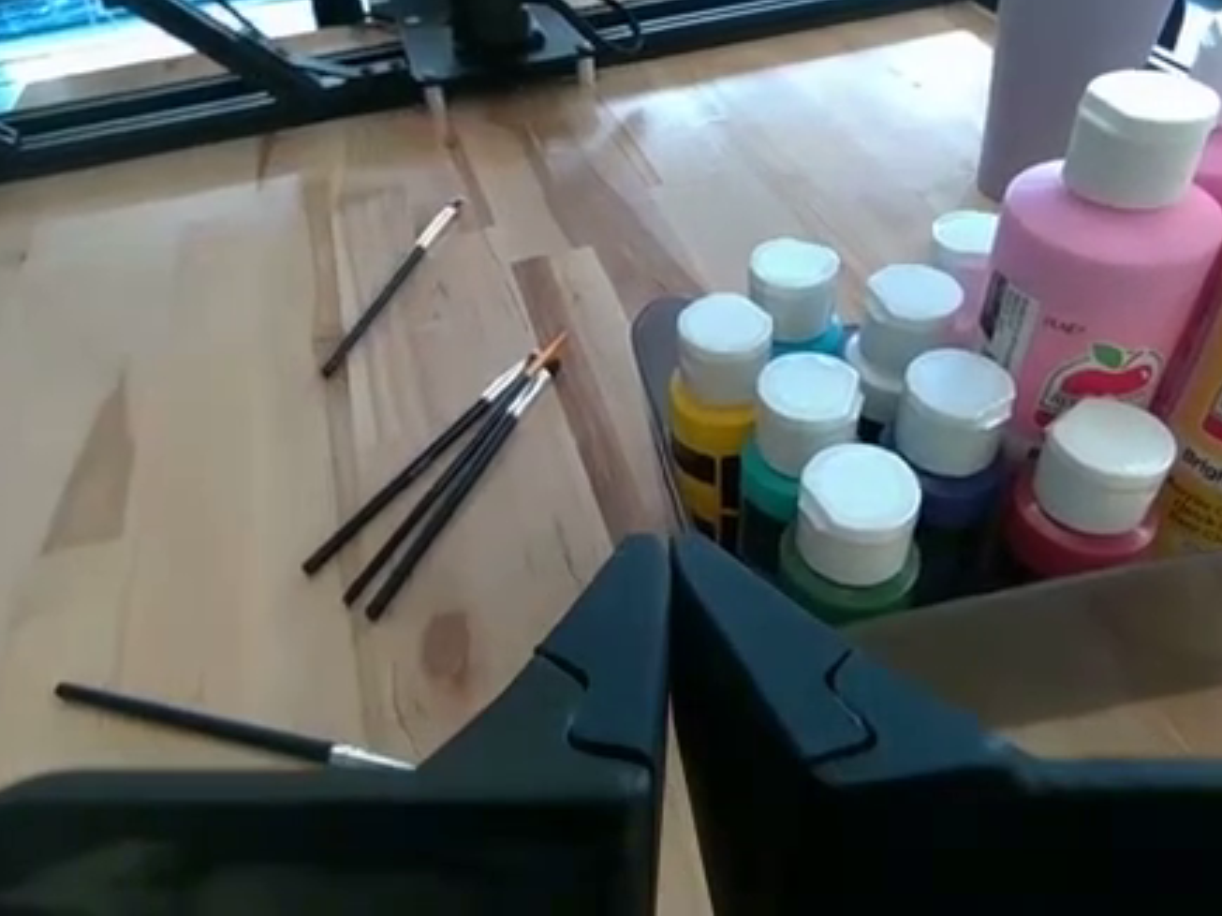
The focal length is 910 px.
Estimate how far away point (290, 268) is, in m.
0.492
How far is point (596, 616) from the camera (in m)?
0.080
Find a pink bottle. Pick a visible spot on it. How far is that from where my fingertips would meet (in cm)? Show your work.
Where the fingertips would meet: at (678, 565), depth: about 10.9 cm
Pink bottle: at (1113, 231), depth: about 21.2 cm
Forward = object depth - fingertip depth = 21.2 - 10.9 = 10.3 cm
Right of the fingertips: about 11.3 cm
Down from the fingertips: about -6.1 cm
Total distance = sqrt(forward^2 + right^2 + down^2) = sqrt(10.3^2 + 11.3^2 + (-6.1)^2) = 16.5 cm
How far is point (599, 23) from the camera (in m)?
0.663
